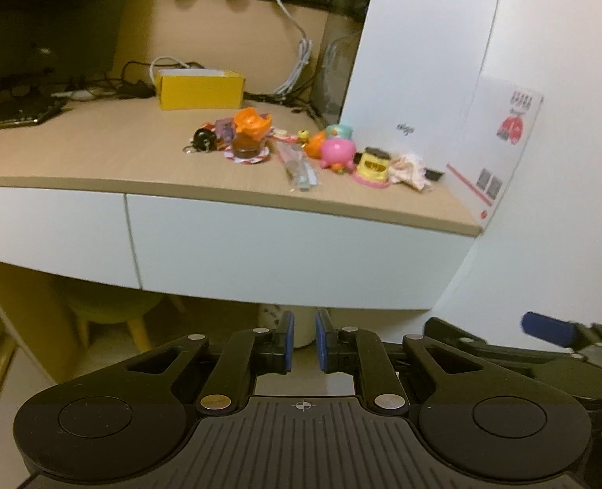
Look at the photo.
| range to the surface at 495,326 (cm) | 32 |
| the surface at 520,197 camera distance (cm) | 29 |
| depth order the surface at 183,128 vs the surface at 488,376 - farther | surface at 183,128 |
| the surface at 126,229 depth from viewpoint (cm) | 32 |
